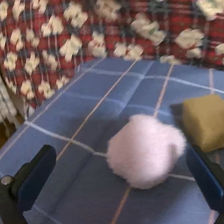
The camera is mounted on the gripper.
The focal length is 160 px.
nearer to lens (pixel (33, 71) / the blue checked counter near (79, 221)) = The blue checked counter near (79, 221).
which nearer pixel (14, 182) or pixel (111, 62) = Pixel (14, 182).
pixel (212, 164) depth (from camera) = 7.6 cm.
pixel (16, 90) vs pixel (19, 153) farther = Pixel (16, 90).
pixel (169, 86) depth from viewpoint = 26.4 cm.
